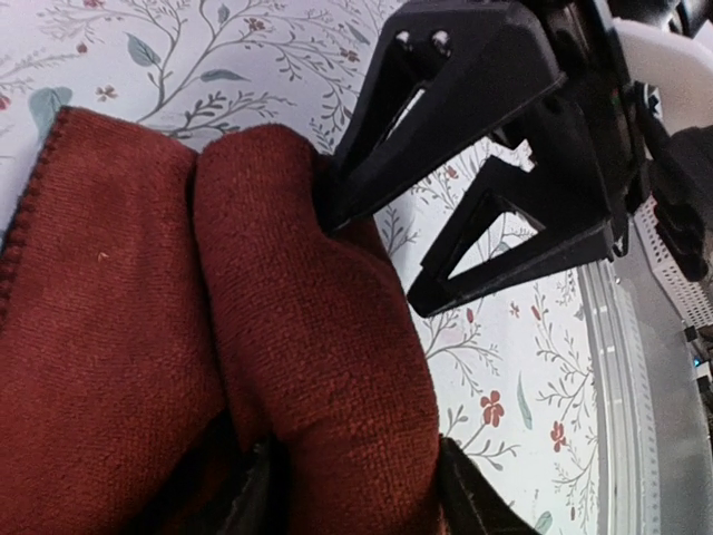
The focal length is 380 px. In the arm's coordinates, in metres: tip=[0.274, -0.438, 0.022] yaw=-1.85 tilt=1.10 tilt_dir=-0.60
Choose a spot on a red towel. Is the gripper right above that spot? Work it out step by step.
Red towel: at (115, 378)
Spot straight below the gripper: (355, 454)
Gap right in the picture ≈ -0.064 m
Gap up in the picture ≈ 0.011 m
Picture right, in the arm's axes = (cos(yaw), sin(yaw)) = (cos(-1.85), sin(-1.85)) = (-0.276, -0.961)
Picture up, in the arm's axes = (-sin(yaw), cos(yaw)) = (0.961, -0.276)
Move = gap right × picture right + gap up × picture up = -0.064 × (-0.276, -0.961) + 0.011 × (0.961, -0.276) = (0.028, 0.058) m
New position = tip + move = (0.274, -0.438) + (0.028, 0.058) = (0.302, -0.380) m
Length of the move = √(0.028² + 0.058²) = 0.064 m
Lined up (within 0.02 m)? 0.064 ≥ 0.02, so no
